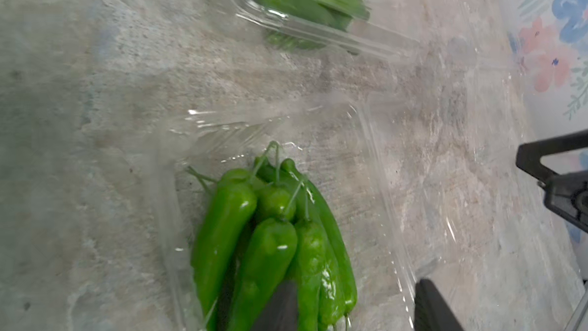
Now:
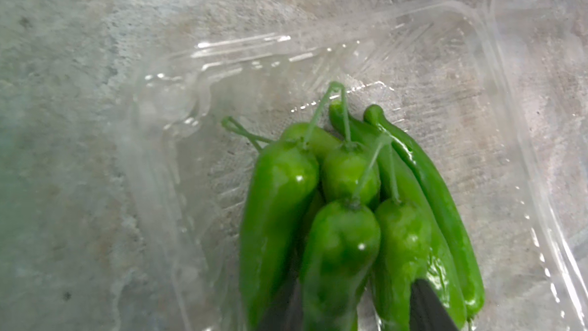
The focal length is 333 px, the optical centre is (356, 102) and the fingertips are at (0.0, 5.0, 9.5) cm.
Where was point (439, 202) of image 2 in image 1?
[330, 230]
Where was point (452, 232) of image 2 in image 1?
[338, 251]
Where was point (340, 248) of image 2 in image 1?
[274, 246]
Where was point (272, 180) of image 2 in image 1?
[226, 204]
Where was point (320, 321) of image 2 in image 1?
[253, 301]
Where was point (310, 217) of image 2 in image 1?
[248, 232]
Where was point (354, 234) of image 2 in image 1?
[284, 238]
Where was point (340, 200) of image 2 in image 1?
[273, 217]
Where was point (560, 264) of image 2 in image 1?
[408, 282]
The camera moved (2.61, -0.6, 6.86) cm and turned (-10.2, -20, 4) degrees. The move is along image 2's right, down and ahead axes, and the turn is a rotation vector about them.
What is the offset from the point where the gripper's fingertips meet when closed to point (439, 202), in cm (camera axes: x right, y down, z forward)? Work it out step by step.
Match in image 1: (330, 230)
Lens distortion: small, but non-square pixels can throw off triangulation
Depth ≈ 15.0 cm
Right of the camera ≈ 3.7 cm
Down from the camera ≈ 4.2 cm
From the fingertips = (right, down, depth) - fingertips = (3.7, 4.2, 15.0) - (0.0, 5.0, 9.5) = (3.7, -0.8, 5.5) cm
Would closing now pinch that exact spot? no
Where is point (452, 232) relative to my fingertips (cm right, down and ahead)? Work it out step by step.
Match in image 1: (338, 251)
Lens distortion: small, but non-square pixels can throw off triangulation
Depth ≈ 14.6 cm
Right of the camera ≈ 4.2 cm
Down from the camera ≈ 5.3 cm
From the fingertips = (right, down, depth) - fingertips = (4.2, 5.3, 14.6) - (0.0, 5.0, 9.5) = (4.2, 0.3, 5.1) cm
Would closing now pinch that exact spot? no
